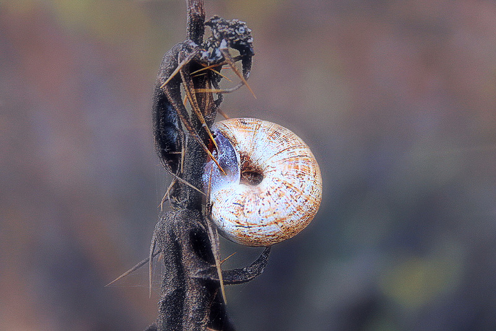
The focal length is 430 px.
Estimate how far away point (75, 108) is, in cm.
6.4
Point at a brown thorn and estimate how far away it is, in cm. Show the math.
Position in the image: (215, 243)
Edges: (210, 171), (224, 304)
Apparent size = sqrt((224 - 210)^2 + (304 - 171)^2) = 134 px
True size ≈ 1.5 cm
Distance from the camera = focal length * true size / apparent size = 430 * 1.5 / 134 = 4.8 cm
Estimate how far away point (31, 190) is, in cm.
6.6
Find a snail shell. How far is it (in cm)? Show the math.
Position in the image: (261, 181)
Edges: (243, 118), (279, 241)
Apparent size = sqrt((279 - 243)^2 + (241 - 118)^2) = 128 px
True size ≈ 1.5 cm
Distance from the camera = focal length * true size / apparent size = 430 * 1.5 / 128 = 5.0 cm
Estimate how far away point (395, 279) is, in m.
0.071
